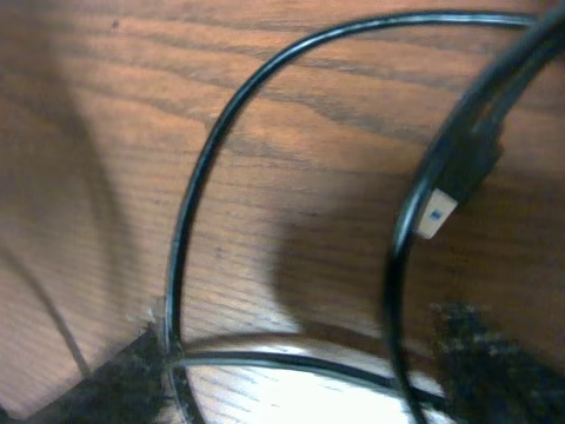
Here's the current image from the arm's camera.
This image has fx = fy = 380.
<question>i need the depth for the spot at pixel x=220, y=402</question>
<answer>13.6 centimeters</answer>
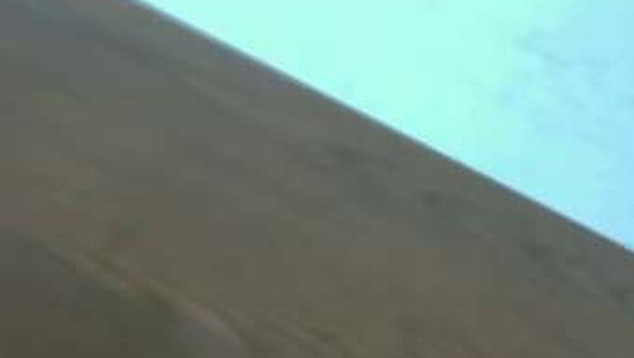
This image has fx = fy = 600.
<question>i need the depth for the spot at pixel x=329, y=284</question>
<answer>40.3 centimeters</answer>
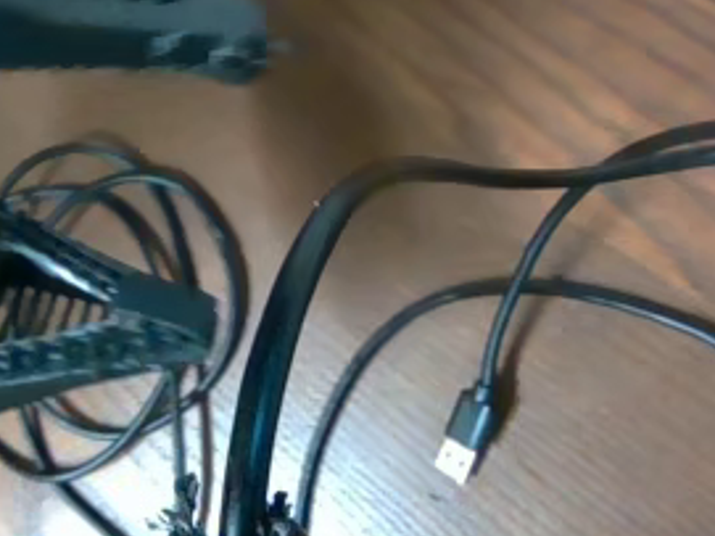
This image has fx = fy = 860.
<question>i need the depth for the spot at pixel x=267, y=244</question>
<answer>33.6 centimeters</answer>
